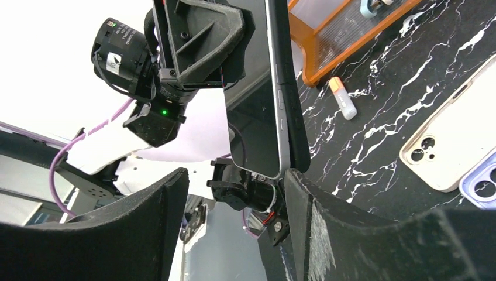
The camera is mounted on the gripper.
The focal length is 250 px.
Question: How far should the end effector advance along its axis to be level with the black phone case at pixel (278, 16)? (in centimeters) No need to be exact.
Answer: about 6 cm

Question: Is the beige case at pixel (458, 126) left or right of the gripper, and by how much? (in centimeters) No need to be exact.
Answer: right 24 cm

Question: What's the range from the camera to the beige case at pixel (458, 126)? (in centimeters) No need to be exact.
Answer: about 28 cm

